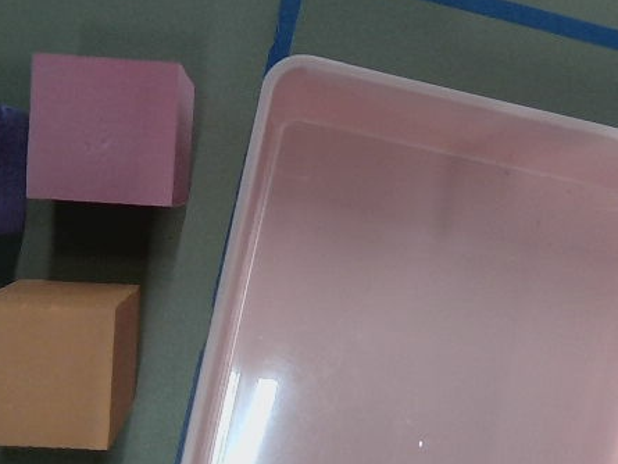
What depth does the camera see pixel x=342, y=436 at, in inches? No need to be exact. That's 13 inches.
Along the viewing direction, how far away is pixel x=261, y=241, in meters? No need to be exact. It's roughly 0.33 meters from the lens.
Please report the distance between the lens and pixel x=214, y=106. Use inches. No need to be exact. I'd estimate 13 inches.
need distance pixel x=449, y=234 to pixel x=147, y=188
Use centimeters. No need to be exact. Looks like 16 centimeters.
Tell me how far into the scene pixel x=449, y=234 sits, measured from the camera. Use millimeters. Somewhere near 339 millimeters.
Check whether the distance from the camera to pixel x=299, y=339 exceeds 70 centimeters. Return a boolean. False
